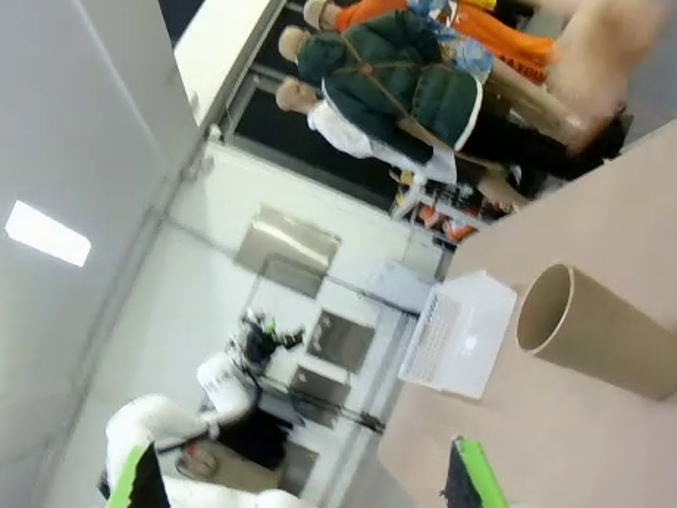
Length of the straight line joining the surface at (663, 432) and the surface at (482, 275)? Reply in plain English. It comes to 0.49 m.
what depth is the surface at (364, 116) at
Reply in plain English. 2.16 m or so.
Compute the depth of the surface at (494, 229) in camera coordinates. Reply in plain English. Around 1.12 m.
